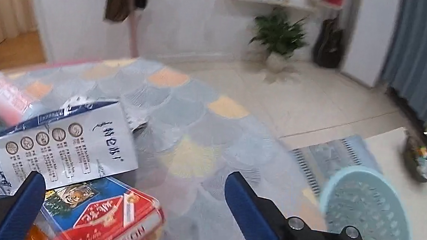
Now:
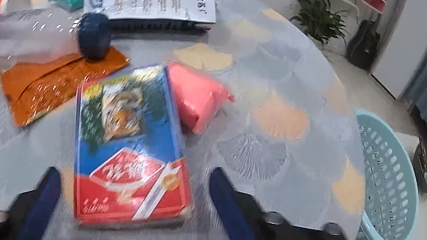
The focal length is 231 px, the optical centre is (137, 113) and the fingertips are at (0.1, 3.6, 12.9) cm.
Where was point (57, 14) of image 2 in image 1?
out of view
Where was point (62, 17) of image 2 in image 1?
out of view
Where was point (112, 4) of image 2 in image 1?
[15, 177]
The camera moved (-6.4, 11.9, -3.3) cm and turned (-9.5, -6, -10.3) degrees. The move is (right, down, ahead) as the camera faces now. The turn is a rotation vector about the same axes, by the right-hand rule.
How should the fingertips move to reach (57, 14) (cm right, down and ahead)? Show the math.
In image 1: out of view, so can't triangulate
Estimated depth ≈ 18.9 cm
Right of the camera ≈ -7.4 cm
Down from the camera ≈ -9.2 cm
Offset = (right, down, depth) - fingertips = (-7.4, -9.2, 18.9) - (0.1, 3.6, 12.9) = (-7.5, -12.8, 6.0) cm
Between the fingers? no
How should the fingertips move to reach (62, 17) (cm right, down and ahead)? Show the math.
In image 1: out of view, so can't triangulate
Estimated depth ≈ 18.8 cm
Right of the camera ≈ -6.7 cm
Down from the camera ≈ -8.7 cm
Offset = (right, down, depth) - fingertips = (-6.7, -8.7, 18.8) - (0.1, 3.6, 12.9) = (-6.8, -12.3, 5.9) cm
Between the fingers? no
